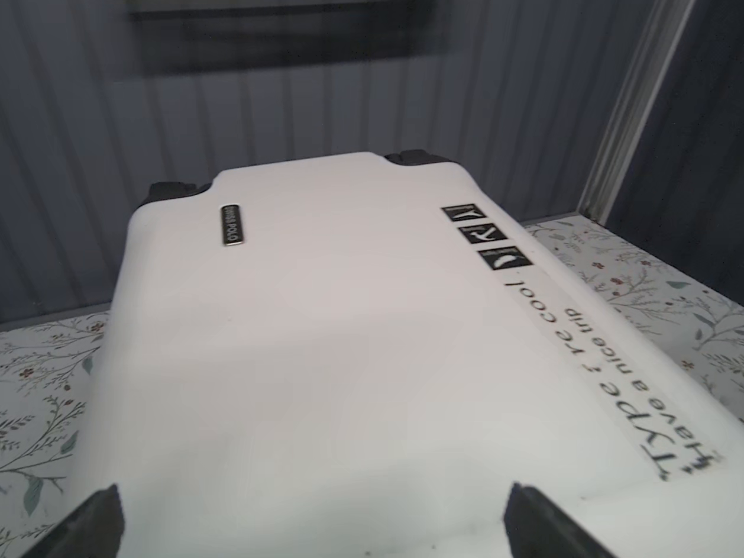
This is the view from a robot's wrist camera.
**How much lateral travel brings the tool tip in line with the luggage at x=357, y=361?**
Right 23 mm

**How far does the arm still need to advance before the fingertips are even with the luggage?**
~95 mm

